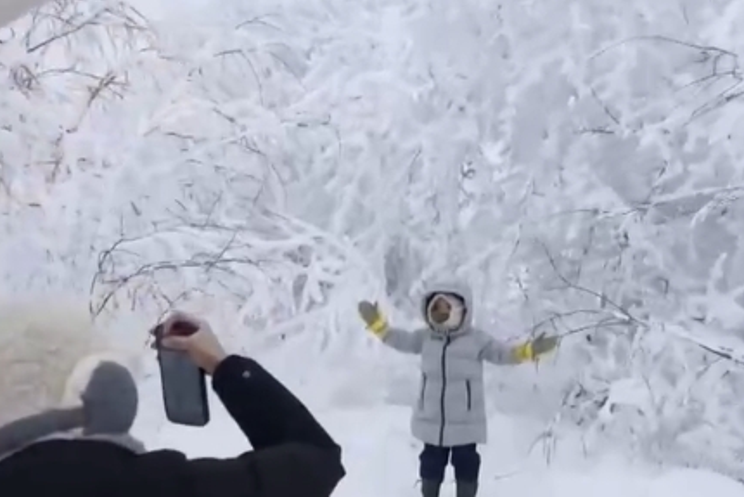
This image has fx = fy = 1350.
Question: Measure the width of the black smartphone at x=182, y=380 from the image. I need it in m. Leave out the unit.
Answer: 0.07

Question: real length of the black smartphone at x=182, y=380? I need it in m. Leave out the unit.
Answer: 0.15

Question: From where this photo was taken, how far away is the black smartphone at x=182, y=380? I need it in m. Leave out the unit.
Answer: 1.89

